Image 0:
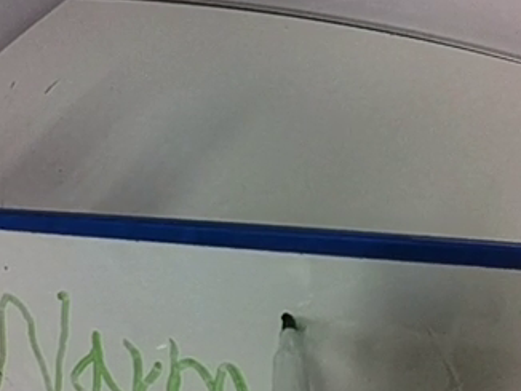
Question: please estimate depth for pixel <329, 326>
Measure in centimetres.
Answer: The camera is 13.2 centimeters from pixel <329, 326>.

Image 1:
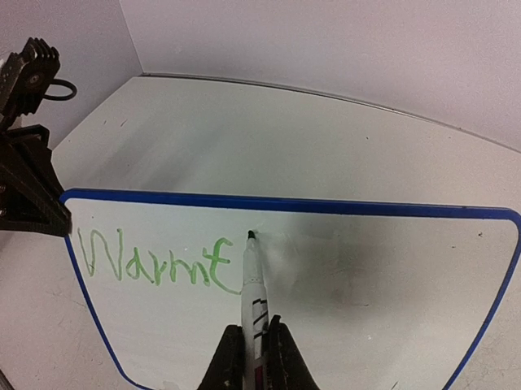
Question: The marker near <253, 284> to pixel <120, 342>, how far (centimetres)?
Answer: roughly 17.4 centimeters

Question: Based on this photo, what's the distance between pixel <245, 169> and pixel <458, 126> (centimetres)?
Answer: About 44.3 centimeters.

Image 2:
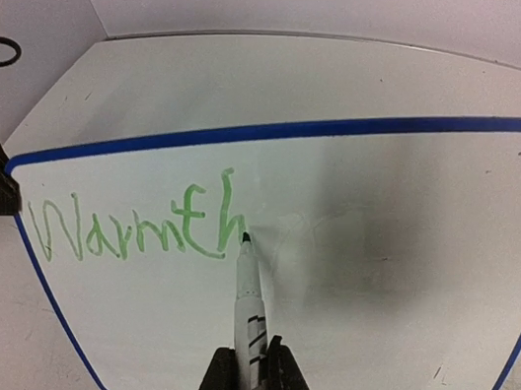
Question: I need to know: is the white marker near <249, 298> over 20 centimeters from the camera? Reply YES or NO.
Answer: NO.

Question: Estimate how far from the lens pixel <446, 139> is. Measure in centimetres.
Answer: It's about 11.5 centimeters away.

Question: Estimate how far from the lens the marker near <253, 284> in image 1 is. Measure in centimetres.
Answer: Roughly 10.8 centimeters from the viewpoint.

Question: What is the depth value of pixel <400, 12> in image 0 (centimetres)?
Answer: Pixel <400, 12> in image 0 sits about 58.2 centimeters away.

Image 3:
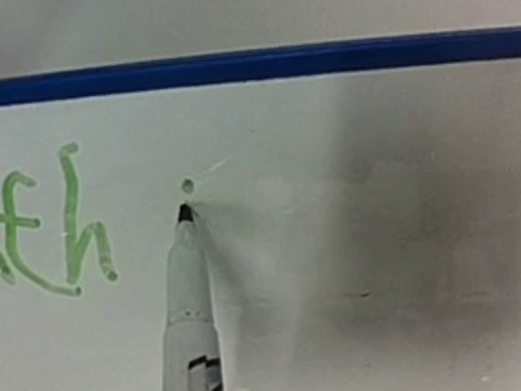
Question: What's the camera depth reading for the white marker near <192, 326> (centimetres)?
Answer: About 11.1 centimeters from the camera.

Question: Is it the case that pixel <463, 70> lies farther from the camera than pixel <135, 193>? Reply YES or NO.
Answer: NO.

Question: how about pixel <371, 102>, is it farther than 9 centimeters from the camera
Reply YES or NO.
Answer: YES.

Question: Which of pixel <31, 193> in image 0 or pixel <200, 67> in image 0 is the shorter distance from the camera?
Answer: Pretty sure it's pixel <31, 193> in image 0.

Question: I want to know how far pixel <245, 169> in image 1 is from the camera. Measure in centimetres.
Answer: It's 42.6 centimeters away.

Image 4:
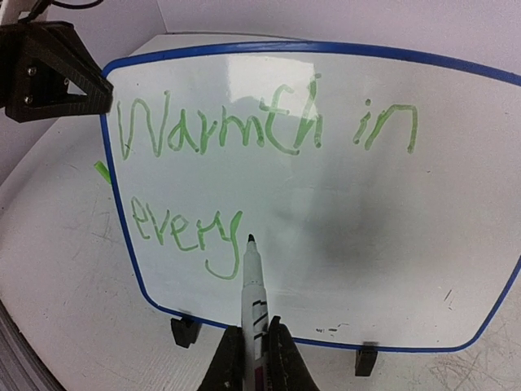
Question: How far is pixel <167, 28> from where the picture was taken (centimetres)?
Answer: Maybe 72.5 centimeters.

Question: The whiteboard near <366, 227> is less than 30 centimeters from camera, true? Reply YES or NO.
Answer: YES.

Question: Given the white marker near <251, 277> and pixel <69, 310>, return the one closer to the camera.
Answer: The white marker near <251, 277> is the nearer one.

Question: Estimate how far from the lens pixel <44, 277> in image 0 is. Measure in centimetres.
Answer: It's about 15.2 centimeters away.

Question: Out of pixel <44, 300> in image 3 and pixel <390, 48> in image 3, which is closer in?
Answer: That would be pixel <390, 48> in image 3.

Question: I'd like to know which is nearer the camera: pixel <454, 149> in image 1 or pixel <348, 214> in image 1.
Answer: Pixel <348, 214> in image 1 is closest.

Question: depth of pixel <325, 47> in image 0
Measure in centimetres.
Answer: It's roughly 55.4 centimeters from the lens.

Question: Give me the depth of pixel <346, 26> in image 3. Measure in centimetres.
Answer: 39.2 centimeters or so.

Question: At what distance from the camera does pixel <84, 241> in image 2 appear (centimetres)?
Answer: 16.4 centimeters.

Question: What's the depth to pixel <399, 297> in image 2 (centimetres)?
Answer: Looks like 14.6 centimeters.

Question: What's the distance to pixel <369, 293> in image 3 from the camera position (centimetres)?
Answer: Roughly 14.6 centimeters.

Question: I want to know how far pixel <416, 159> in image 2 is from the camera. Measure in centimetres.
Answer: It's 12.0 centimeters away.

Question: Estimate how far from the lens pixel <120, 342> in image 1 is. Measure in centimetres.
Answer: Roughly 20.1 centimeters.

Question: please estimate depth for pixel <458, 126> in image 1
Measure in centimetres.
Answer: The camera is 45.8 centimeters from pixel <458, 126> in image 1.

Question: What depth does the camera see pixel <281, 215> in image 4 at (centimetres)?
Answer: Pixel <281, 215> in image 4 sits about 16.5 centimeters away.

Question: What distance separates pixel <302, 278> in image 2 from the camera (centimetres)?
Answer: Around 14.9 centimeters.

